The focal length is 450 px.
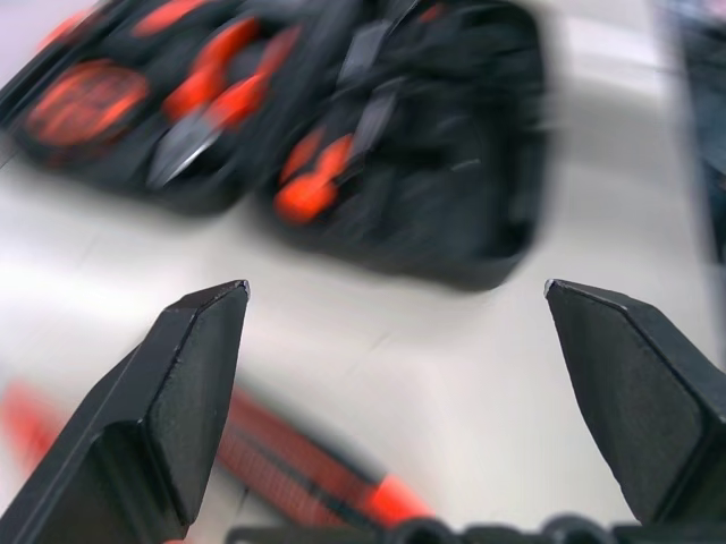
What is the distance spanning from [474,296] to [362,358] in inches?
2.43

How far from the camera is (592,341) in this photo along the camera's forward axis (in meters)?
0.08

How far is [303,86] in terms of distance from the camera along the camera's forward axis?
0.815 feet

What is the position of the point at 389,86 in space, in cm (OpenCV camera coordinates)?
(1.7, -11.0, 26.3)

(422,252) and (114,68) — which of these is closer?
(422,252)

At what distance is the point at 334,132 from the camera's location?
237mm

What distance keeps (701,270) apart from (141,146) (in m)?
0.29

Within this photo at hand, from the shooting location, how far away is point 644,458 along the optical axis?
0.229 feet

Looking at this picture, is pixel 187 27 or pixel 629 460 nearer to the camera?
pixel 629 460

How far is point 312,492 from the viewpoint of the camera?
0.15 meters

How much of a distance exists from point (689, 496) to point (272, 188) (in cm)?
19.5

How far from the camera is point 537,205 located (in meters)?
0.23

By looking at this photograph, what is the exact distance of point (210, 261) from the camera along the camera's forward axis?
212mm

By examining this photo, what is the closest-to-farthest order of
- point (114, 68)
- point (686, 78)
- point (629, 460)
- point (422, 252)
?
point (629, 460) < point (422, 252) < point (114, 68) < point (686, 78)

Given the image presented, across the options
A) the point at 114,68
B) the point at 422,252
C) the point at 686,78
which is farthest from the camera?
the point at 686,78

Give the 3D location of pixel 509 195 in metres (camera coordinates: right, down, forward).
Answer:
(0.077, -0.041, 0.233)

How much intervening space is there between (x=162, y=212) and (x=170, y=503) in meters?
0.18

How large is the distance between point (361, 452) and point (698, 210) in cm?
23.4

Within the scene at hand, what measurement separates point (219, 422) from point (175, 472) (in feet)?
0.06

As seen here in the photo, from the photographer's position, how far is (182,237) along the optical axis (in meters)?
0.22

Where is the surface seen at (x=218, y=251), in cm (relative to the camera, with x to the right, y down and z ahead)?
(-6.8, -1.1, 21.5)

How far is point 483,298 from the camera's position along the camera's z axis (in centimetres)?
21.1
